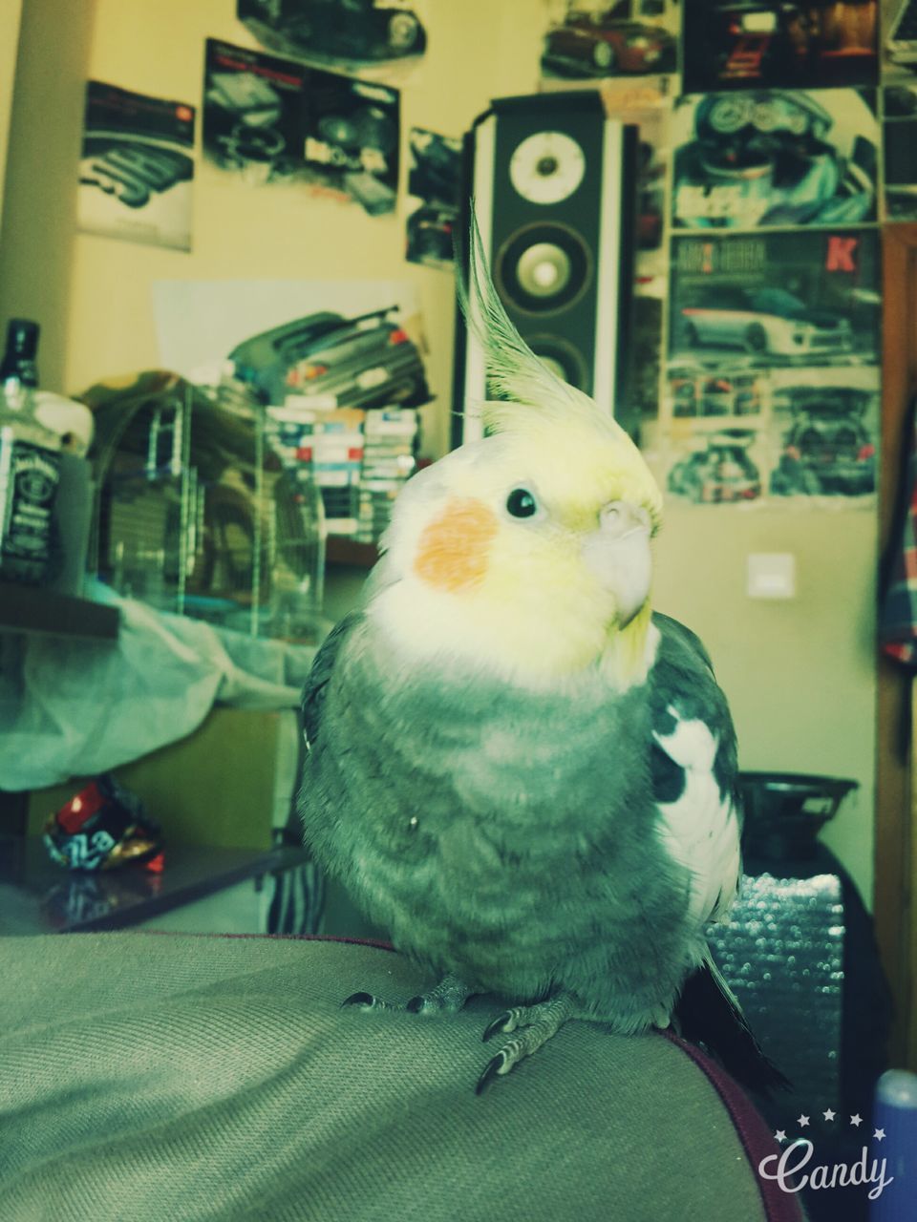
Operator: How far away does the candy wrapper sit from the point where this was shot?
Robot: 1.50 metres
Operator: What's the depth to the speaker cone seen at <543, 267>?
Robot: 1.91 metres
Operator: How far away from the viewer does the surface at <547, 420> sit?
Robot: 1.02 metres
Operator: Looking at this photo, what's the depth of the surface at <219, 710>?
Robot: 1.75 metres
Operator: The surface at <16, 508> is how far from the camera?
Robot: 1.35 metres
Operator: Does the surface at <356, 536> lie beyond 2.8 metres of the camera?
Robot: no
